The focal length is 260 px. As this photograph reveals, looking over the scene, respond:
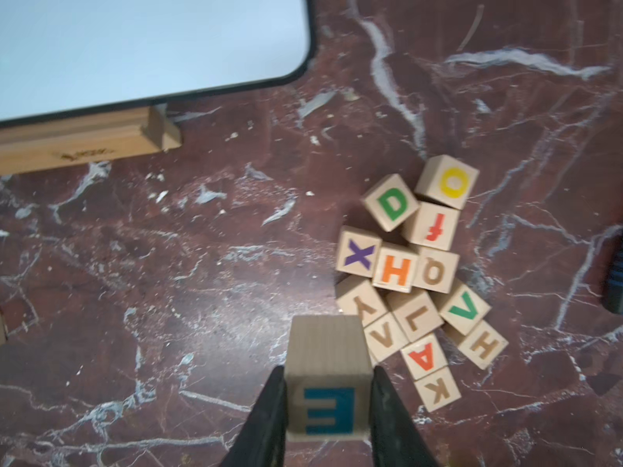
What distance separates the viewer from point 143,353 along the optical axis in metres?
0.253

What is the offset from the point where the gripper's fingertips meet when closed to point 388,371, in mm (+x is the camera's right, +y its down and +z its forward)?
(66, 71, 147)

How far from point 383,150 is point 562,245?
0.581 ft

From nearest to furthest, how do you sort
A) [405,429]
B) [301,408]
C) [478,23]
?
1. [405,429]
2. [301,408]
3. [478,23]

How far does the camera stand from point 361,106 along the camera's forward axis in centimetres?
20.8

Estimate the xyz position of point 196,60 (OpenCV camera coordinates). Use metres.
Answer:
(-0.062, -0.087, 0.144)

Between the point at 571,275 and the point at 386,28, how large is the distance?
25.4 centimetres

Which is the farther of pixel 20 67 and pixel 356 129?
pixel 356 129

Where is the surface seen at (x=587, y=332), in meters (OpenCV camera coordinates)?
(0.255, 0.086, 0.227)

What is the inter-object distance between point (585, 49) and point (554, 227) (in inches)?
5.24

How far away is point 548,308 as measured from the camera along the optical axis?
226mm

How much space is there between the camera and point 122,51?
0.137 m

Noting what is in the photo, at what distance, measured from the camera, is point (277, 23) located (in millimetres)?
130

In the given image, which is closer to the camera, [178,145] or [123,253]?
[178,145]

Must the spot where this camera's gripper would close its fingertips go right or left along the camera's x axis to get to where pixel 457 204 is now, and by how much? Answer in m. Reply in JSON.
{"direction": "right", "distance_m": 0.102}

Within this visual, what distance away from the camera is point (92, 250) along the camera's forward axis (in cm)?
23.9

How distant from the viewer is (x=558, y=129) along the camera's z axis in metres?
0.202

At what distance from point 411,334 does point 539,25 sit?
0.810 feet

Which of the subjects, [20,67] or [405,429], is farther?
[20,67]

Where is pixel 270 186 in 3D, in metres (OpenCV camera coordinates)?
(-0.033, -0.037, 0.222)

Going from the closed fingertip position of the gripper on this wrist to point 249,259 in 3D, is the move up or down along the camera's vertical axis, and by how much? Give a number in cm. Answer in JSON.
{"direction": "up", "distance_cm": 2.8}

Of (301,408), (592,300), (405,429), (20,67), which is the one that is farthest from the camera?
(592,300)

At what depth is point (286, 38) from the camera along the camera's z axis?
0.137 metres

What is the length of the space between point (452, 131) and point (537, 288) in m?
0.153

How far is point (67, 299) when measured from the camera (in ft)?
0.813

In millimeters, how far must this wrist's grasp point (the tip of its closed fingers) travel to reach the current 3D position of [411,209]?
133

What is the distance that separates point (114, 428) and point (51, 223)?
0.615 feet
